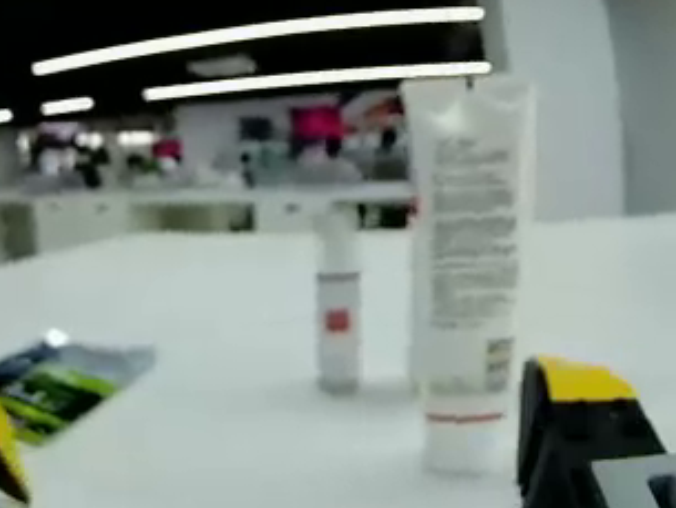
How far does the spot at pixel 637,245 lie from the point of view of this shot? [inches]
About 26.6 inches.

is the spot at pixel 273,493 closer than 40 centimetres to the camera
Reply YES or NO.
YES.

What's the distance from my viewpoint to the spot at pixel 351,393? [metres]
About 0.310 metres.

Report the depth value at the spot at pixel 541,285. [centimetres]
About 53.5 centimetres.

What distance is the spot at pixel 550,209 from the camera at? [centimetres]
About 239.3 centimetres.

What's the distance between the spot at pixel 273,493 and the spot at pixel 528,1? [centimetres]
About 278.4 centimetres.

